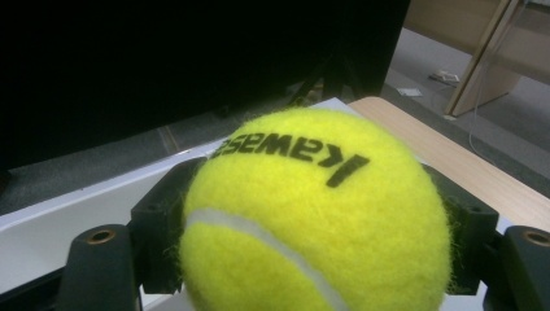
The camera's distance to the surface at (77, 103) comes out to 102 cm.
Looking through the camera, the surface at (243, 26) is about 112 cm away.
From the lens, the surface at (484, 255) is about 7 cm away.
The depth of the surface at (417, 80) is 183 cm.
